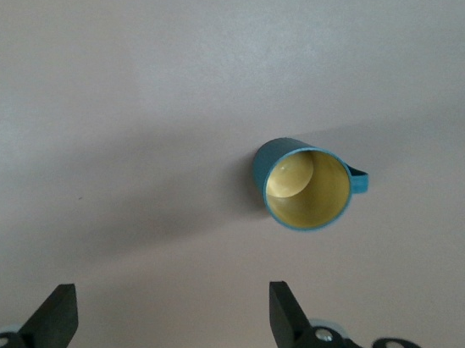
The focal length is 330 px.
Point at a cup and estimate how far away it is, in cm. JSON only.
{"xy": [306, 184], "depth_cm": 40.2}
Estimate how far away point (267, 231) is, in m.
0.417
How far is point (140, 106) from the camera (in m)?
0.385
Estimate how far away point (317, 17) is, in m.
0.361
